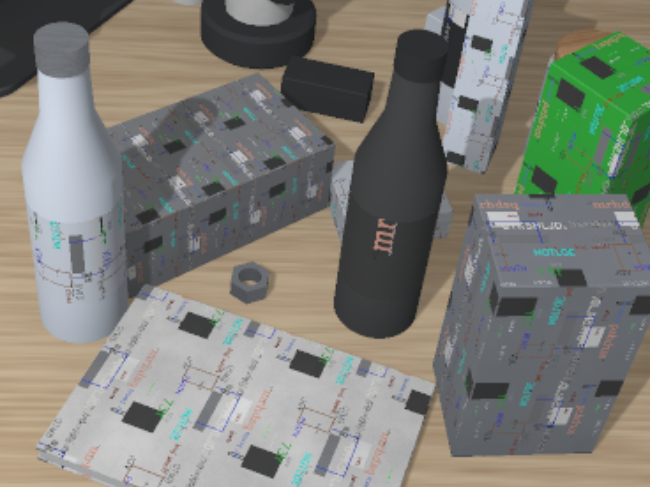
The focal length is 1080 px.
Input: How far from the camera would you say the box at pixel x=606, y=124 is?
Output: 27.1 inches
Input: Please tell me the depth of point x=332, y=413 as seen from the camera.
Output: 27.6 inches
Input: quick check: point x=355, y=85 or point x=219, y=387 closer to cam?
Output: point x=219, y=387
